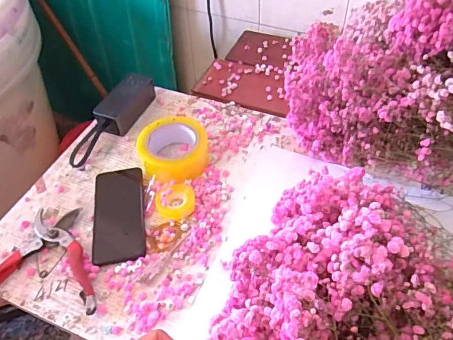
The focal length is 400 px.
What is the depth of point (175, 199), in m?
0.601
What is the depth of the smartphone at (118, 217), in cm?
60.9
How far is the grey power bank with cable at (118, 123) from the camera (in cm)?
72.3
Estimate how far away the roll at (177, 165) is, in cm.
66.7
